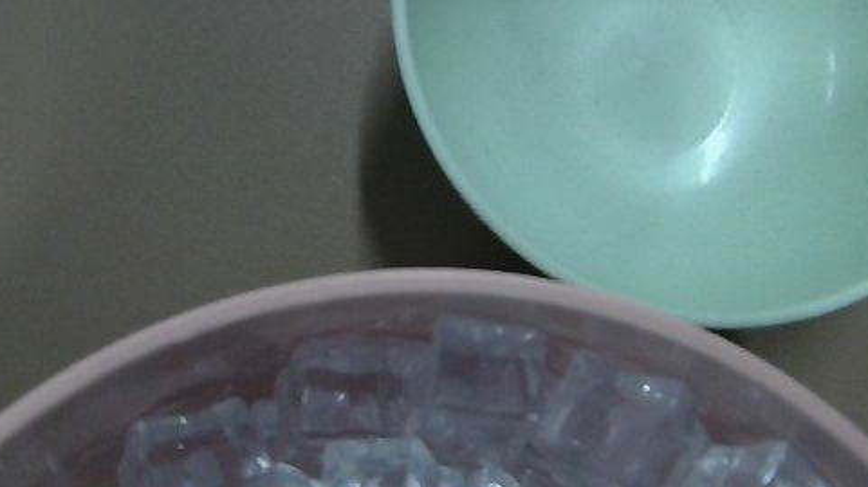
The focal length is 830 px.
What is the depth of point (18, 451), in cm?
12.6
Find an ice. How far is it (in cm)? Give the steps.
Pixel: (616, 428)
Opposite edges: (554, 390), (677, 459)
Size in the image = √((677 − 554)² + (459 − 390)²) = 141 px
Actual size ≈ 2.6 cm
Depth = focal length × actual size ÷ size in the image = 830 × 2.6 ÷ 141 = 15.3 cm
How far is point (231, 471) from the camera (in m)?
0.163
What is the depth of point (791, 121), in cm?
21.7
